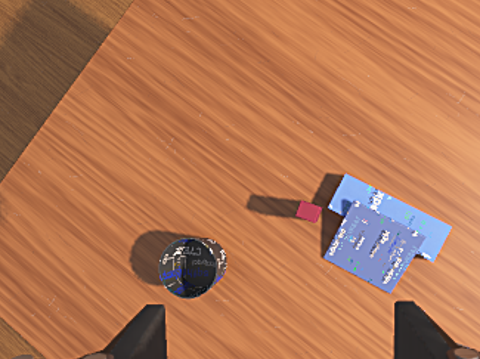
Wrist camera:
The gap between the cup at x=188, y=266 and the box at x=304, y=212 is 8.7 cm.
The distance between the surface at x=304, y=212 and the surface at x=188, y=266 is 15.4 cm.
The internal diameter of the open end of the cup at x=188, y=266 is 5.7 cm.
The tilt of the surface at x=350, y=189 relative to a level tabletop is 0°.
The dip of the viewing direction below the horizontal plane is 77°.
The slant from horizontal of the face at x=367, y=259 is 24°.
